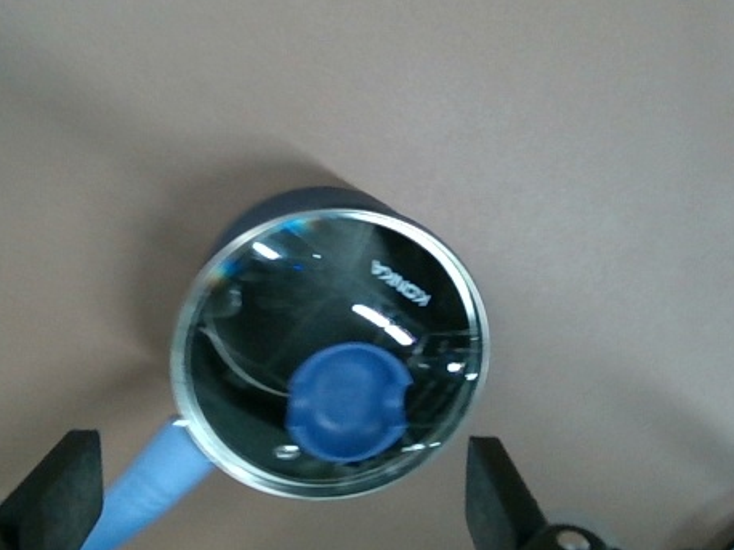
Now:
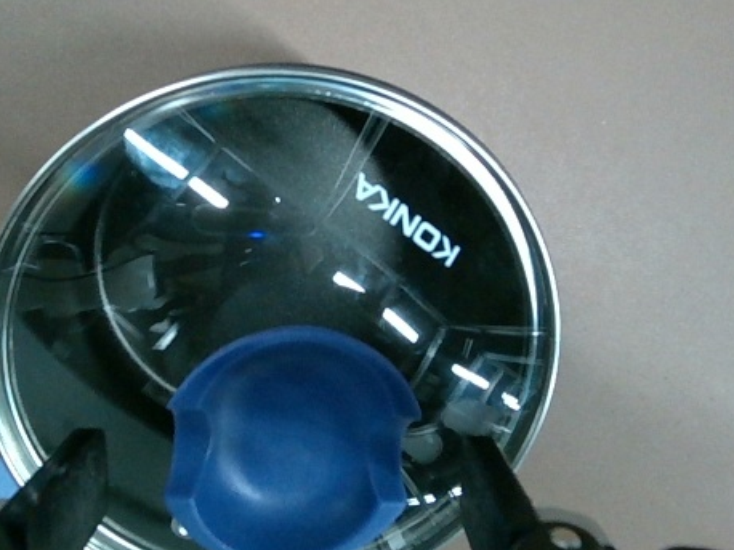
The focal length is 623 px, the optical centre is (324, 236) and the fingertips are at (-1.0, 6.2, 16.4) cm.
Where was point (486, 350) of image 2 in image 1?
[448, 345]
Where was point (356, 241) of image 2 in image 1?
[374, 295]
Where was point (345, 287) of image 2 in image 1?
[364, 317]
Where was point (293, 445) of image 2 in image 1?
[348, 399]
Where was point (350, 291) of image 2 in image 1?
[367, 319]
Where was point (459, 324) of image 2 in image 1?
[435, 332]
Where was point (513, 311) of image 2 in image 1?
[464, 324]
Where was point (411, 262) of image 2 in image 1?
[404, 304]
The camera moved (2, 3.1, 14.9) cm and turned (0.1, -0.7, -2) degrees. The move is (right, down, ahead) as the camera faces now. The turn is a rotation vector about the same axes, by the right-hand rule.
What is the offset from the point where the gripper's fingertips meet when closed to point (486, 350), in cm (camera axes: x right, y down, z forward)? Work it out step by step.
Same point in image 1: (448, 345)
Lens distortion: small
Without the rotation = (448, 345) rotated by (-0.1, 0.7, 2) degrees = (452, 351)
Disparity in x = 452 − 486 = -34 px
Pixels from centre = 452 − 324 = 128 px
Depth = (focal length × move right − pixels from centre × move ahead) / disparity = (623 × 2 − 128 × 14.9) / (-34) = (1246 − 1907.2) / (-34) = -661.2 / (-34) = 19.4 cm
Right of the camera = (x − centre x) × depth / focal length = (486 − 324) × 19.4 / 623 = 5.0 cm
Down from the camera = (y − centre y) × depth / focal length = (350 − 236) × 19.4 / 623 = 3.5 cm
From the fingertips = (right, down, depth) − fingertips = (5.0, 3.5, 19.4) − (-1.0, 6.2, 16.4) = (6.0, -2.7, 3.0) cm
Is that point where the fingertips would close? no
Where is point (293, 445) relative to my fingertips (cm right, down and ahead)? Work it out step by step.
Same point in image 1: (348, 399)
Lens distortion: small
Without the rotation = (348, 399) rotated by (-0.1, 0.7, 2) degrees = (350, 401)
Disparity in x = 350 − 293 = 57 px
Pixels from centre = 350 − 324 = 26 px
Depth = (focal length × move right − pixels from centre × move ahead) / disparity = (623 × 2 − 26 × 14.9) / 57 = (1246 − 387.4) / 57 = 858.6 / 57 = 15.1 cm
Right of the camera = (x − centre x) × depth / focal length = (293 − 324) × 15.1 / 623 = -0.8 cm
Down from the camera = (y − centre y) × depth / focal length = (445 − 236) × 15.1 / 623 = 5.1 cm
From the fingertips = (right, down, depth) − fingertips = (-0.8, 5.1, 15.1) − (-1.0, 6.2, 16.4) = (0.2, -1.1, -1.3) cm
Is that point where the fingertips would close? maybe
